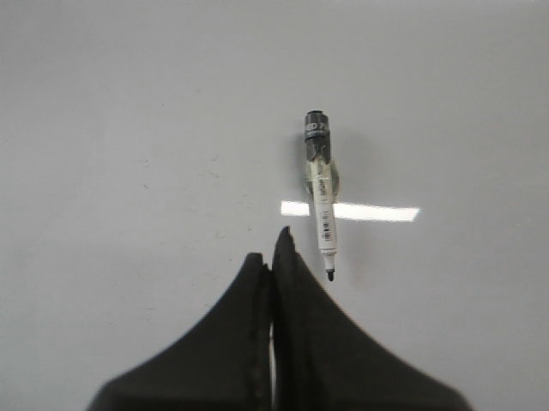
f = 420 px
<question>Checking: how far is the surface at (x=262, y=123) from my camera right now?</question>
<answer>36.3 centimetres.</answer>
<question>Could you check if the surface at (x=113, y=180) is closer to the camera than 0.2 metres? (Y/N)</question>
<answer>N.</answer>
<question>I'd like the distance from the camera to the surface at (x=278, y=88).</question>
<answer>36.6 centimetres.</answer>
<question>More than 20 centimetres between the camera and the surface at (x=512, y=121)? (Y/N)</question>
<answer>Y.</answer>
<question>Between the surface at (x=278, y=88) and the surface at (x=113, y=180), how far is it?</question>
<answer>16.0 centimetres.</answer>
